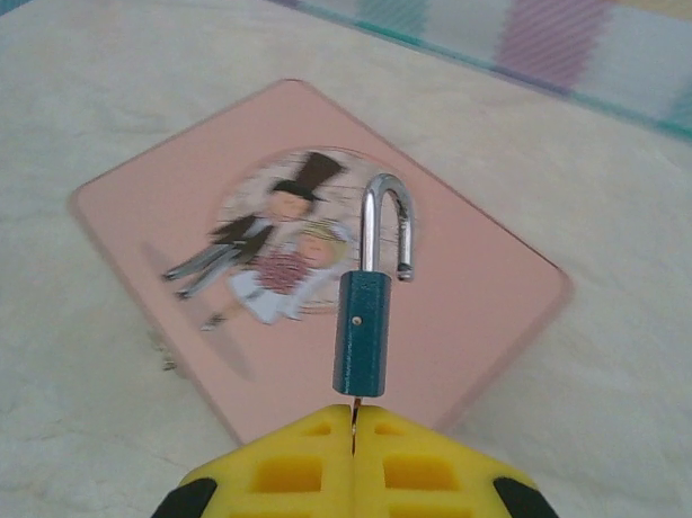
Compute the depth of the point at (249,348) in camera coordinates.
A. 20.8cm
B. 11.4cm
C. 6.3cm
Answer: A. 20.8cm
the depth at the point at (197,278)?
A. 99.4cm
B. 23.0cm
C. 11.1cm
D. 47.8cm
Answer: B. 23.0cm
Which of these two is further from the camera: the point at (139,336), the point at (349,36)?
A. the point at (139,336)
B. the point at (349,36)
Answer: B. the point at (349,36)
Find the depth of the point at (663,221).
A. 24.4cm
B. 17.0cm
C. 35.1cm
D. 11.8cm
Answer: C. 35.1cm
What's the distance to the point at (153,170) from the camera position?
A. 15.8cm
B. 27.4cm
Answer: B. 27.4cm
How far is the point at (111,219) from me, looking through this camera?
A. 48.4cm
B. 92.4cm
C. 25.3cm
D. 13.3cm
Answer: C. 25.3cm
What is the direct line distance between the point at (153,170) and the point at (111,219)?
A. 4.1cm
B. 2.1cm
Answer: A. 4.1cm
